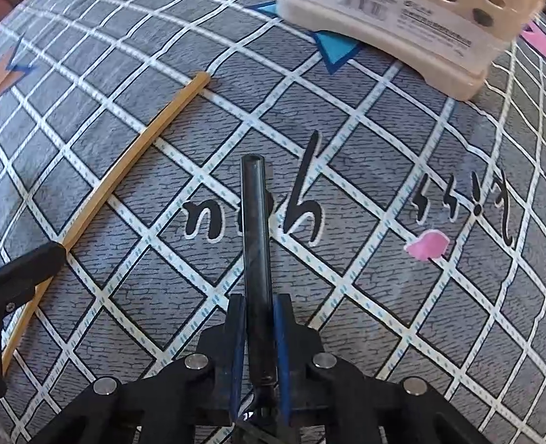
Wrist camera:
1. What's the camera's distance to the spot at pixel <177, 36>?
roughly 16.7 centimetres
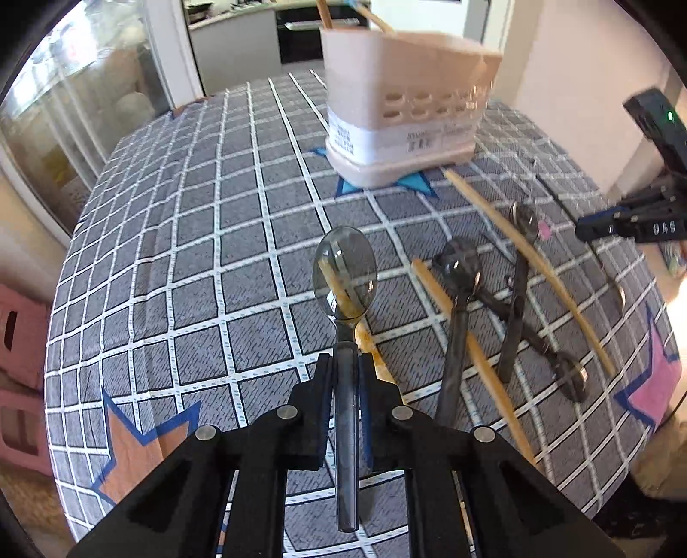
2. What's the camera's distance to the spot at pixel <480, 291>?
roughly 16.6 centimetres
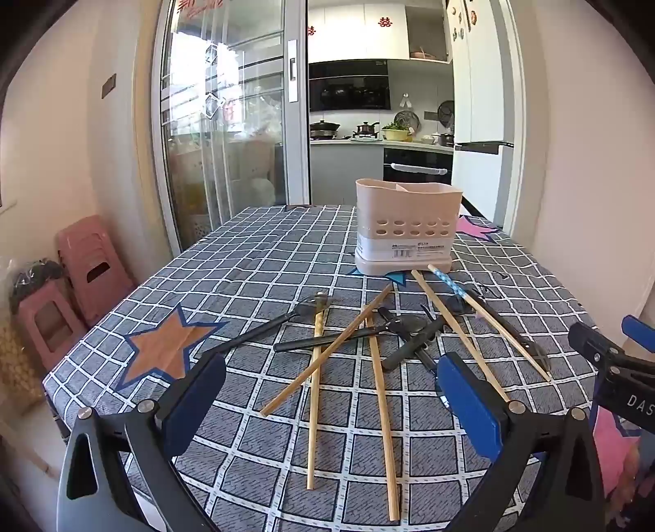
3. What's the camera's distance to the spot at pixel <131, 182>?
roughly 81.4 centimetres
